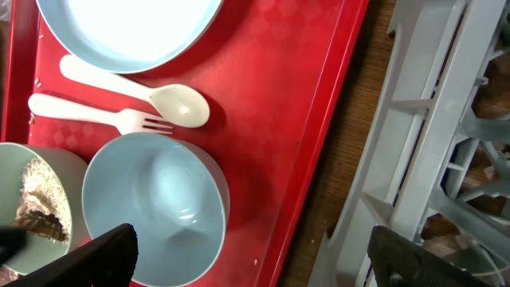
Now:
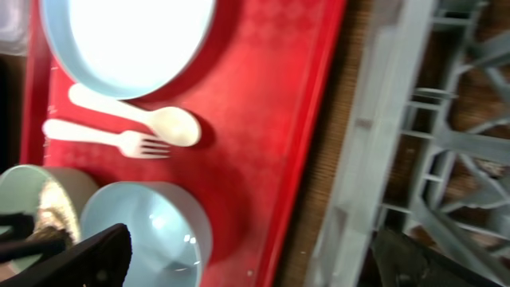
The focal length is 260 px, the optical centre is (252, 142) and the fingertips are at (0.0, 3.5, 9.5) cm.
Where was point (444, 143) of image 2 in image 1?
[469, 131]
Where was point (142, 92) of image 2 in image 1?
[143, 66]
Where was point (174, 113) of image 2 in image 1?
[179, 91]
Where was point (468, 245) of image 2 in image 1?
[499, 233]
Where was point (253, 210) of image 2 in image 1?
[264, 196]
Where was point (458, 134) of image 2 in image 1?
[486, 121]
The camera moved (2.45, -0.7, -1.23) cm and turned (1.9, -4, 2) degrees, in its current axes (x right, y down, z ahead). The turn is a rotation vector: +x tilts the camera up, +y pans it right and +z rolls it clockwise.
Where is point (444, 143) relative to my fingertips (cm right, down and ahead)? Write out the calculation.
In image 1: (469, 131)
Lens distortion: small
With the camera's turn undone = (469, 131) rotated by (-1.9, 4, -2) degrees = (501, 131)
Shift in x = 501 - 444 = 57 px
Pixels from centre = 501 - 252 = 249 px
Depth = (focal length * move right - pixels from centre * move ahead) / shift = (260 * 2.45 - 249 * (-1.23)) / 57 = (637 - (-306.27)) / 57 = 943.27 / 57 = 16.5 cm
Right of the camera: about 12.4 cm
Down from the camera: about 0.0 cm
Offset = (right, down, depth) - fingertips = (12.4, 0.0, 16.5) - (0.0, 3.5, 9.5) = (12.4, -3.5, 7.0) cm
Between the fingers? no
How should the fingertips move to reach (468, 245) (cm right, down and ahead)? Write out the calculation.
In image 1: (499, 233)
Lens distortion: small
With the camera's turn undone = (499, 233) rotated by (-1.9, 4, -2) degrees = (543, 240)
Shift in x = 543 - 468 = 75 px
Pixels from centre = 543 - 252 = 291 px
Depth = (focal length * move right - pixels from centre * move ahead) / shift = (260 * 2.45 - 291 * (-1.23)) / 75 = (637 - (-357.93)) / 75 = 994.93 / 75 = 13.3 cm
Right of the camera: about 11.2 cm
Down from the camera: about 5.3 cm
Offset = (right, down, depth) - fingertips = (11.2, 5.3, 13.3) - (0.0, 3.5, 9.5) = (11.2, 1.8, 3.8) cm
Between the fingers? no
